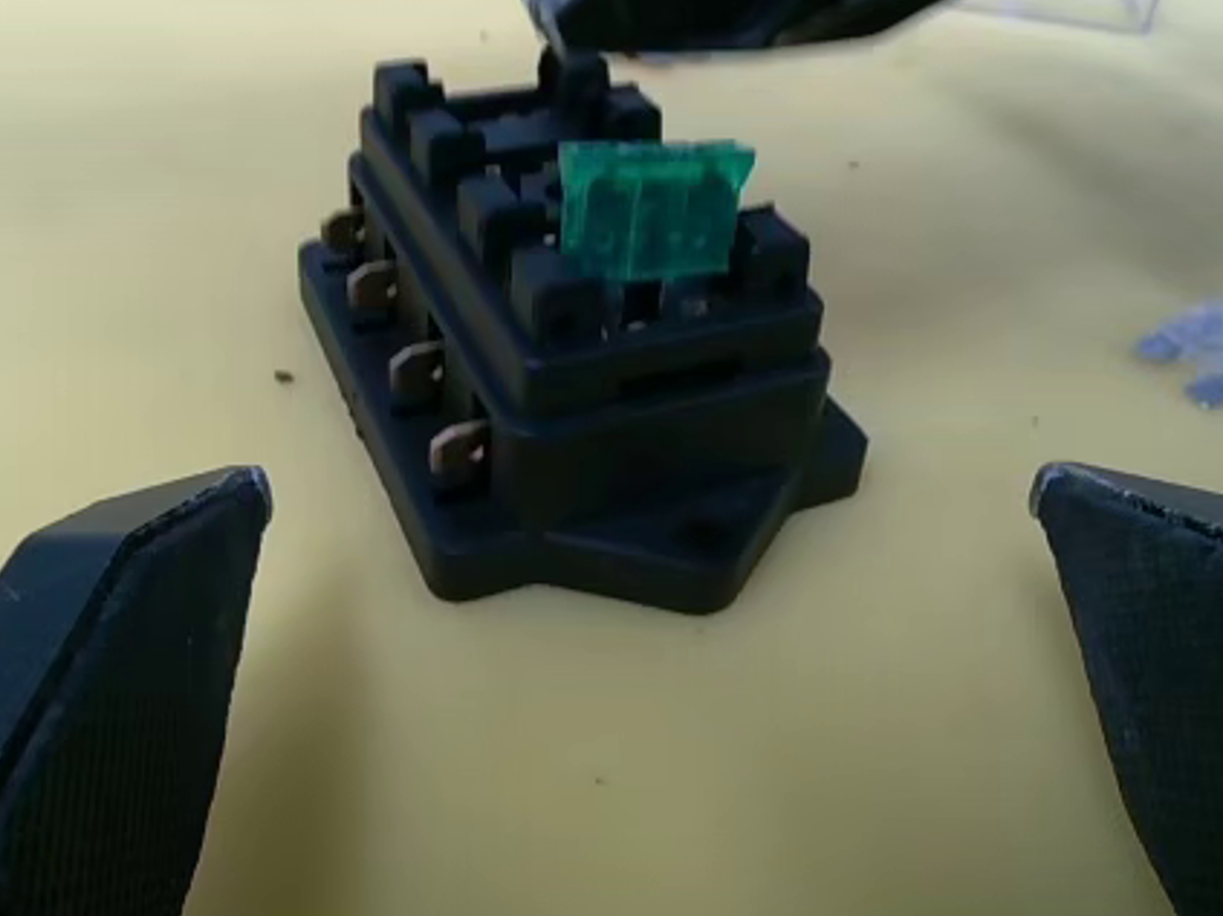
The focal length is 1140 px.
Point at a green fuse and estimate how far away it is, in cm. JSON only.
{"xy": [657, 203], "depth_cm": 10.7}
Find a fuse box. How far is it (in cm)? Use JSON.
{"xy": [579, 374], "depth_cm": 10.9}
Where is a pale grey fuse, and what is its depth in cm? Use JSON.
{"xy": [1221, 348], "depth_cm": 16.2}
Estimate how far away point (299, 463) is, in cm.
13.6
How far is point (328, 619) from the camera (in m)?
0.117
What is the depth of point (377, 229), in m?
0.143
